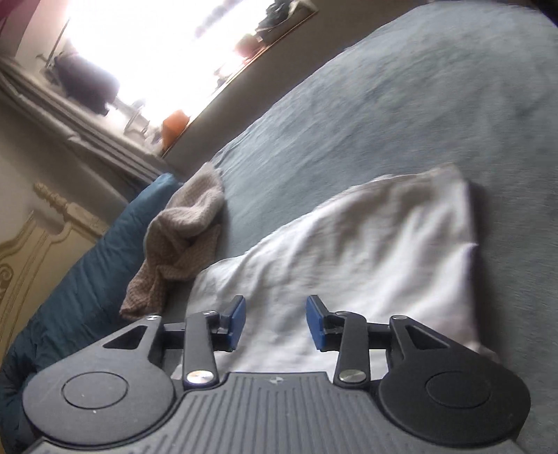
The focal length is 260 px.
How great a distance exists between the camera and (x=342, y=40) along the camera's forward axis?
3.544ft

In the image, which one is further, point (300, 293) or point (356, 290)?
point (300, 293)

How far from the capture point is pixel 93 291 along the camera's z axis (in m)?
0.68

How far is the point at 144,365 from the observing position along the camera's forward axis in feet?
0.18

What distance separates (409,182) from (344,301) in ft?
0.48

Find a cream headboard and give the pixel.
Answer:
[31, 251]

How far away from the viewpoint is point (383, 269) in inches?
9.12

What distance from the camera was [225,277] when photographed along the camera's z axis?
39.5 centimetres

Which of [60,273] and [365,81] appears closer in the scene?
[365,81]

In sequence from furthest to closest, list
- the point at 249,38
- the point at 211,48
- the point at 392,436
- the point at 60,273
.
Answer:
the point at 211,48
the point at 249,38
the point at 60,273
the point at 392,436

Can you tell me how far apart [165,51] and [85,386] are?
244.4cm

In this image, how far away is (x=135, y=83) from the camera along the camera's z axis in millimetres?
1790

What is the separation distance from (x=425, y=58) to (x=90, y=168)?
186.8 centimetres

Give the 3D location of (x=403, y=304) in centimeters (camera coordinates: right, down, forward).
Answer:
(10.6, 5.4, 19.5)

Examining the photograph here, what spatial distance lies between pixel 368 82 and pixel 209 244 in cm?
48.7

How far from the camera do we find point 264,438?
38 mm

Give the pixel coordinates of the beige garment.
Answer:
(181, 244)

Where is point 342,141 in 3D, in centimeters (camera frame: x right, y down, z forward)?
(11.1, -16.6, 40.7)

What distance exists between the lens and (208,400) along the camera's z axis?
0.05m
